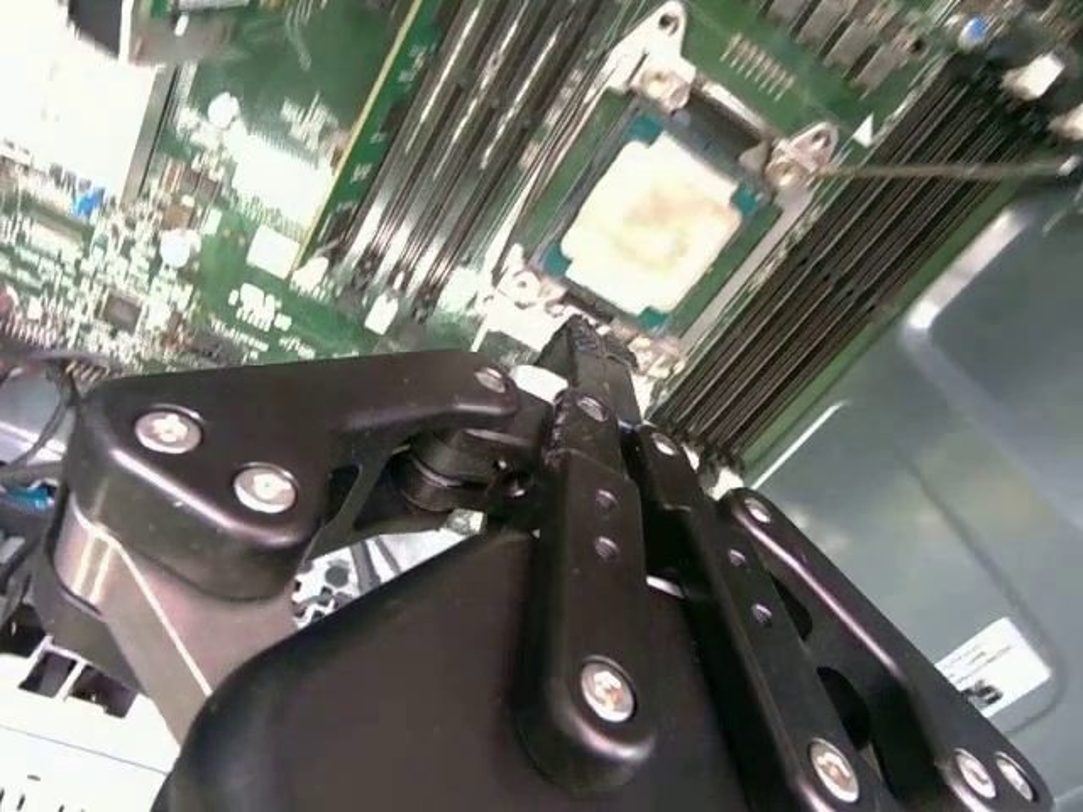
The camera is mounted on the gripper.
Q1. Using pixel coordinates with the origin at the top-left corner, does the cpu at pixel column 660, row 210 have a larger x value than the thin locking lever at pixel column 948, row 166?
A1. No.

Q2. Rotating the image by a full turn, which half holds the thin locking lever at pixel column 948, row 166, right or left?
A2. Right.

